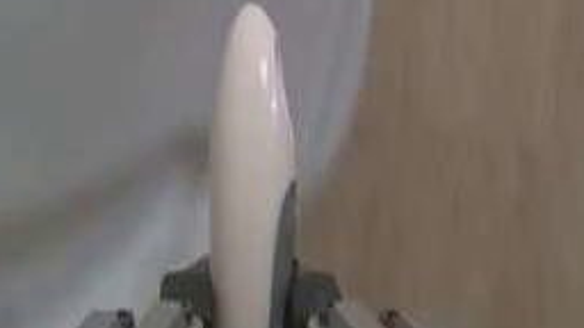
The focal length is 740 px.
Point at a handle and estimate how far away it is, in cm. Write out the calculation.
Location: (252, 146)
Edges: (211, 192), (295, 192)
Span in the image = 295 - 211 = 84 px
Actual span ≈ 2.1 cm
Distance from the camera = focal length * actual span / span in the image = 740 * 2.1 / 84 = 18.5 cm
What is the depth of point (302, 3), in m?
0.313
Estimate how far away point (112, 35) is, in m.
0.246
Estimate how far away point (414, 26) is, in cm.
64.3
